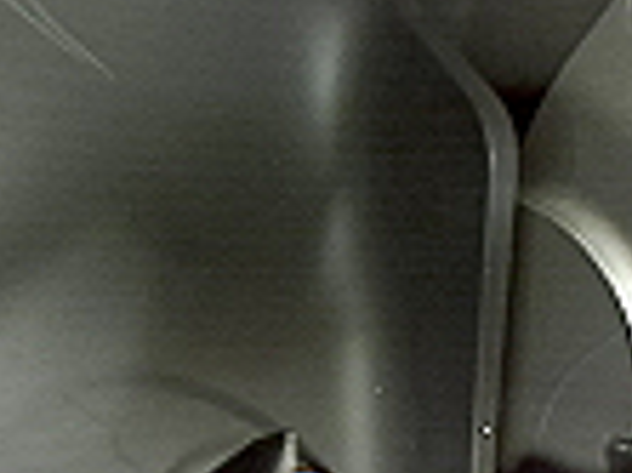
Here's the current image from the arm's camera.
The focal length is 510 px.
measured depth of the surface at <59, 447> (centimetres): 15
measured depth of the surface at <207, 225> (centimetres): 16
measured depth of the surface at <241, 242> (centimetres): 16
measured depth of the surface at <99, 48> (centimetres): 14
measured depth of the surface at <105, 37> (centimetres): 14
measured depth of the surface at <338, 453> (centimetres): 19
